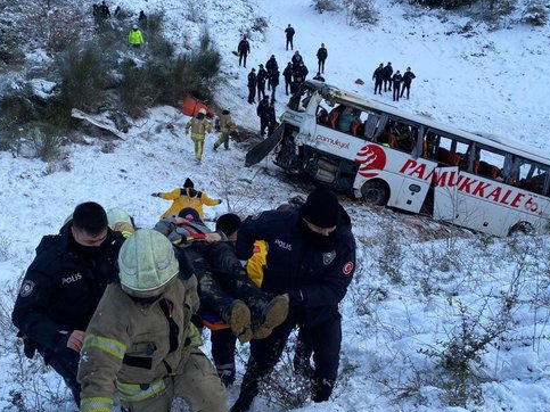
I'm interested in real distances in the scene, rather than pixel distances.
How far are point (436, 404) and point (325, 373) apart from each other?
2.45 ft

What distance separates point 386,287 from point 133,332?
13.0ft

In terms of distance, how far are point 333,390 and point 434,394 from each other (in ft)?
2.28

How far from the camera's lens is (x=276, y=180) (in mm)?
12755

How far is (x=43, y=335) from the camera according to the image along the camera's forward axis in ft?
9.69

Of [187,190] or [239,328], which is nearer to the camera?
[239,328]

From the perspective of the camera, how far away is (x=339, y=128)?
11552 mm

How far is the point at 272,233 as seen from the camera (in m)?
3.53

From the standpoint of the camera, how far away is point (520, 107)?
21161mm

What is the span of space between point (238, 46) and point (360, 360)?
18.8 meters

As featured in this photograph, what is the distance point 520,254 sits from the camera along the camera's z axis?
6790 mm

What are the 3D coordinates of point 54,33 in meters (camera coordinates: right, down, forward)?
(-7.18, -5.60, 16.07)

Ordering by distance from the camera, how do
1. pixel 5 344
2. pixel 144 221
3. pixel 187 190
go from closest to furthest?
pixel 5 344 < pixel 187 190 < pixel 144 221

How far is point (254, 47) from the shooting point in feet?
75.5

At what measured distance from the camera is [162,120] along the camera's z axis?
48.1 feet

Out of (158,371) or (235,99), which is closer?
(158,371)

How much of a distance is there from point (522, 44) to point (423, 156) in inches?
686

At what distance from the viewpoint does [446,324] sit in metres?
4.81

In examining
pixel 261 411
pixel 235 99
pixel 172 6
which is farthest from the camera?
pixel 172 6

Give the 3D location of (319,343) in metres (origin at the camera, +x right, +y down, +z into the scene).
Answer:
(0.31, 0.95, 3.68)

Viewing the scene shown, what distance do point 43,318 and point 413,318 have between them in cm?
341

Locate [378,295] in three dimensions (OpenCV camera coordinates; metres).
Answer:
(1.14, 0.97, 5.79)
